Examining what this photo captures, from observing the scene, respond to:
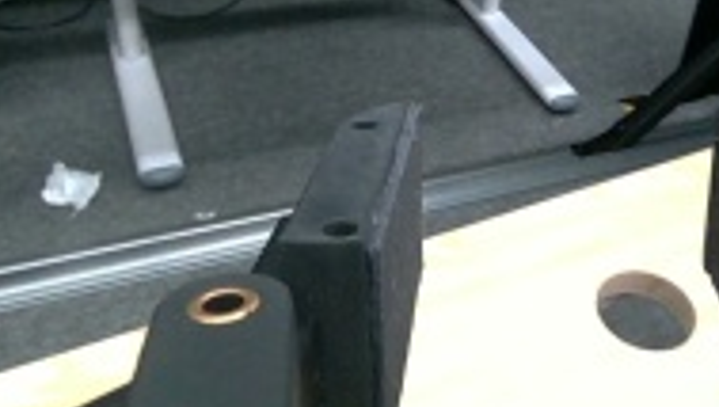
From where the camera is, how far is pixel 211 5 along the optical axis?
1.813 metres

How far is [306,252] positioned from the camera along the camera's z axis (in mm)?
76

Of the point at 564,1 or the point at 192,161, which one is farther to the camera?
the point at 564,1

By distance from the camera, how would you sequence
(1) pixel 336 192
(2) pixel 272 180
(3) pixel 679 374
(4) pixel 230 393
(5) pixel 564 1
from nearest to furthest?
(4) pixel 230 393
(1) pixel 336 192
(3) pixel 679 374
(2) pixel 272 180
(5) pixel 564 1

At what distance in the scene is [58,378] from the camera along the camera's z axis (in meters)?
0.372

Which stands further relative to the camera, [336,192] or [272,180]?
[272,180]

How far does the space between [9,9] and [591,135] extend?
1205 mm

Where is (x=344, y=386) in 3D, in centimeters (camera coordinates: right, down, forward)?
(-0.1, 1.7, 8.0)

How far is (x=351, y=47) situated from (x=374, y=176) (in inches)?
65.27

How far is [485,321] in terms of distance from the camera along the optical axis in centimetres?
39.1

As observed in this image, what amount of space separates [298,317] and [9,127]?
154.1 cm

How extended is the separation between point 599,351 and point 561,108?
1.246 metres

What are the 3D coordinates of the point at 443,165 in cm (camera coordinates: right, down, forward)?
(14.9, -6.7, 144.1)

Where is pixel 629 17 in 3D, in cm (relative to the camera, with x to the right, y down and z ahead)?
(64.2, -44.2, 186.9)

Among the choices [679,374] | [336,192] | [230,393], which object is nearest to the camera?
[230,393]

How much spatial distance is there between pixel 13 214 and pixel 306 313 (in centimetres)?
136.3

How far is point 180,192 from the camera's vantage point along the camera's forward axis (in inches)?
54.42

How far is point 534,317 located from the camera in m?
0.394

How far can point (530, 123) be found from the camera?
60.78 inches

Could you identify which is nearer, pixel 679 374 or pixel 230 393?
pixel 230 393

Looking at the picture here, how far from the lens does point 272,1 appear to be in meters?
1.841

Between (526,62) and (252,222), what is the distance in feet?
2.175

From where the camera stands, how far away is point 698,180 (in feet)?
1.535
